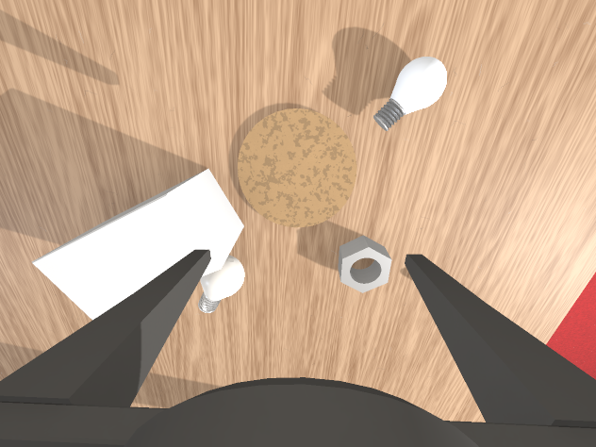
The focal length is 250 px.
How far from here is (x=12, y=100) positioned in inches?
7.00

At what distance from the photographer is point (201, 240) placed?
14.7cm

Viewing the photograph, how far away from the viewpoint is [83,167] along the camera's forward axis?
19.6 cm

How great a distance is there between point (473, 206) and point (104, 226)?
255 mm

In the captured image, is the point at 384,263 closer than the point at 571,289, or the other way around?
the point at 384,263

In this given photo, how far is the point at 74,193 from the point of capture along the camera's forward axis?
0.674ft

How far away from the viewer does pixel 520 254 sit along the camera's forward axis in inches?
8.41

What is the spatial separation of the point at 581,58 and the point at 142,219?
282 millimetres

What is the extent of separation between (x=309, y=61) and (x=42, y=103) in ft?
0.618

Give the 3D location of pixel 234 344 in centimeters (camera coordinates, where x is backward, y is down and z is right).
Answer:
(-27.1, 13.1, -6.8)

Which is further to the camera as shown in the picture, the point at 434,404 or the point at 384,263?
the point at 434,404

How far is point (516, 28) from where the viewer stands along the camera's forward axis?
151 millimetres

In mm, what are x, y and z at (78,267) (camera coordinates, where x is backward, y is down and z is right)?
(-157, 28, -136)

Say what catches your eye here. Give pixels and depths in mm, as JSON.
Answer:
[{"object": "bulb", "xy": [413, 90], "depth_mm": 144}, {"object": "box", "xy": [143, 244], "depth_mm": 149}, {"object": "coaster", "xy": [297, 168], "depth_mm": 186}, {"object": "nut", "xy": [368, 273], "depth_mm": 217}]

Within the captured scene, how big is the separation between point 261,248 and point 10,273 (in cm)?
24.5

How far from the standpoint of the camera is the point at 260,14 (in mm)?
153

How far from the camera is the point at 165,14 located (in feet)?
0.506

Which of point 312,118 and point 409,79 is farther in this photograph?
point 312,118
